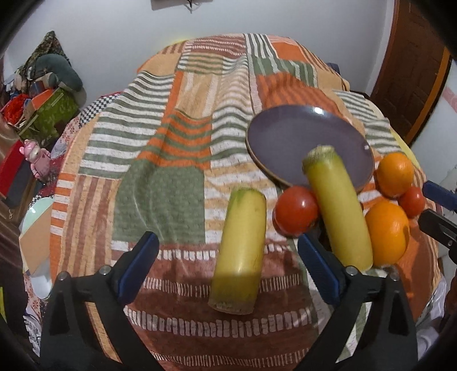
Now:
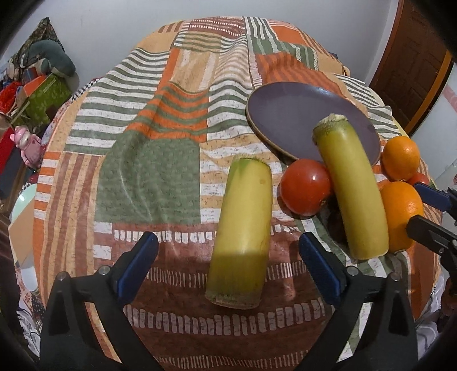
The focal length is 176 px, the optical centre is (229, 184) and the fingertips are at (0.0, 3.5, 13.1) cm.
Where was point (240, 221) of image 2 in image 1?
[237, 243]
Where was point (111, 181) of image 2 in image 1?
[126, 205]
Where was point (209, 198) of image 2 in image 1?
[213, 222]
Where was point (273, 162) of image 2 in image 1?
[269, 187]
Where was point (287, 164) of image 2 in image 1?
[282, 188]
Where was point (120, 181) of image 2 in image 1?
[134, 207]
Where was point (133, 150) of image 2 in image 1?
[145, 178]
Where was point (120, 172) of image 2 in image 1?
[134, 199]
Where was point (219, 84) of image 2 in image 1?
[221, 111]
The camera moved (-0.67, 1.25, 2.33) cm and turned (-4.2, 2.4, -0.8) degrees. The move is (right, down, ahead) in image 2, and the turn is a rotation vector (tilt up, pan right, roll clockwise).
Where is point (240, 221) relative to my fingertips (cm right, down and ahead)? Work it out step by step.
In image 1: (237, 243)
Lens distortion: small
With the camera's turn undone = (237, 243) rotated by (4.2, -2.4, 0.8) degrees = (229, 229)
Parallax in x = 229 - 240 = -11 px
Pixels from centre = 229 - 229 = 0 px
Depth = (focal length * move right - pixels from centre * move ahead) / parallax = (176 * (-0.67) - 0 * 2.33) / (-11) = (-117.92 - 0) / (-11) = -117.92 / (-11) = 10.7 cm
Right of the camera = (x - centre x) * depth / focal length = (240 - 229) * 10.7 / 176 = 0.7 cm
Down from the camera = (y - centre y) * depth / focal length = (221 - 184) * 10.7 / 176 = 2.2 cm
From the fingertips = (right, down, depth) - fingertips = (0.7, 2.2, 10.7) - (0.0, 3.5, 13.1) = (0.7, -1.3, -2.4) cm
Would the fingertips close on that exact spot? maybe
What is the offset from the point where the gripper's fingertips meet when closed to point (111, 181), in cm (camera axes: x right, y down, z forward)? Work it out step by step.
In image 1: (126, 205)
Lens distortion: too large to triangulate
Estimated depth: about 13.9 cm
Right of the camera: about -11.1 cm
Down from the camera: about -0.3 cm
From the fingertips = (right, down, depth) - fingertips = (-11.1, -0.3, 13.9) - (0.0, 3.5, 13.1) = (-11.1, -3.8, 0.8) cm
Would the fingertips close on that exact spot? no
